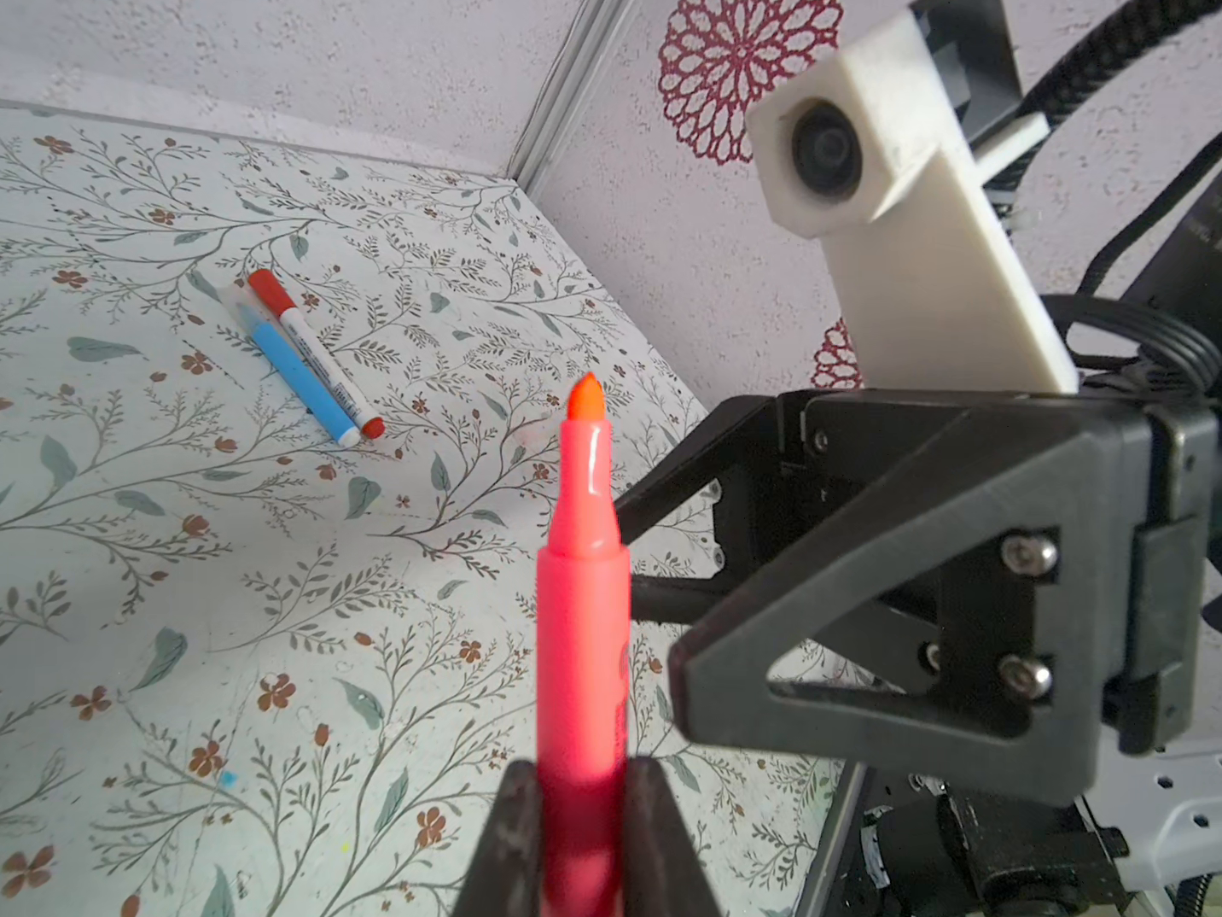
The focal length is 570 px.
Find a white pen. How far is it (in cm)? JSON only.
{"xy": [264, 280], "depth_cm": 40.7}
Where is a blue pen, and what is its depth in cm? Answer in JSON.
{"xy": [264, 333], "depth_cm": 38.2}
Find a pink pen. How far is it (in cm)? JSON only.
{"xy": [582, 628], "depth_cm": 8.8}
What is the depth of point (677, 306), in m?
0.749
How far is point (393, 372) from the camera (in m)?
0.444
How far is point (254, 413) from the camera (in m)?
0.358
